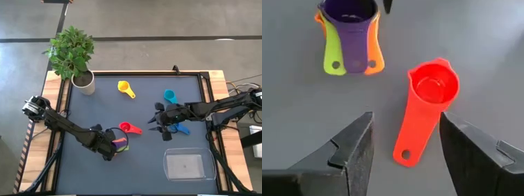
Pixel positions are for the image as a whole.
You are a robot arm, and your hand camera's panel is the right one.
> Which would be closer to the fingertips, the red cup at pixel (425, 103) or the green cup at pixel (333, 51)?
the red cup
